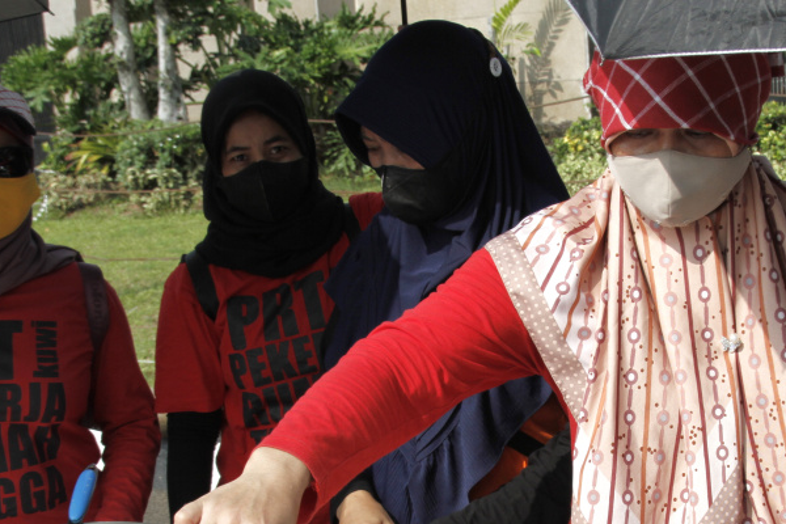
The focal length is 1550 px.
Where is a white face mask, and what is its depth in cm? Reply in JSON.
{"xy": [677, 182], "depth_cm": 149.6}
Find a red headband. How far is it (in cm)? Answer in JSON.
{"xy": [681, 93], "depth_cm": 146.8}
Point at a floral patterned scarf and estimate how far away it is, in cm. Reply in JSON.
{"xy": [709, 391], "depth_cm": 154.1}
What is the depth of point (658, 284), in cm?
155.7
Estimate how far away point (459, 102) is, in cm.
188.4
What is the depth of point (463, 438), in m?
1.819
